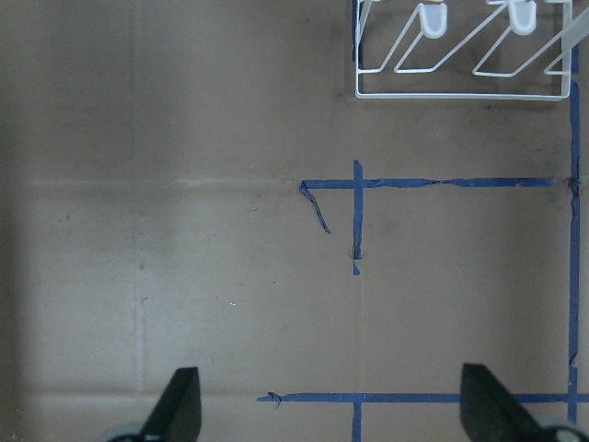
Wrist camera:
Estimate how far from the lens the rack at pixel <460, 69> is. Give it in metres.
The rack at pixel <460, 69> is at a depth of 0.471 m.
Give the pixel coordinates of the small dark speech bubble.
I don't see a small dark speech bubble.
